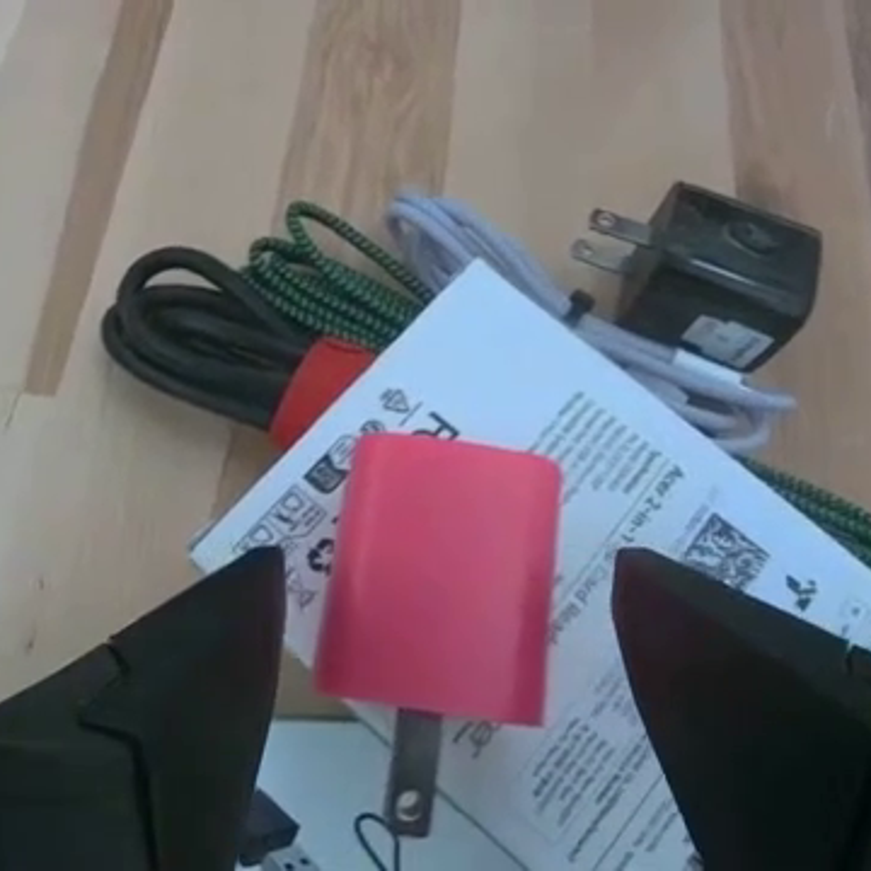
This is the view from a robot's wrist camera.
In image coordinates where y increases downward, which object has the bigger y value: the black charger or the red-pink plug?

the red-pink plug

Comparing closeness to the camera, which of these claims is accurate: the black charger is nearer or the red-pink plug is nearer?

the red-pink plug is nearer

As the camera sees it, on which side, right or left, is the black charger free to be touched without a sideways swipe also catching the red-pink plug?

right

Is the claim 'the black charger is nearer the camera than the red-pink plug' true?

no

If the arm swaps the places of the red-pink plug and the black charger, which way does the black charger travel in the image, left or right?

left

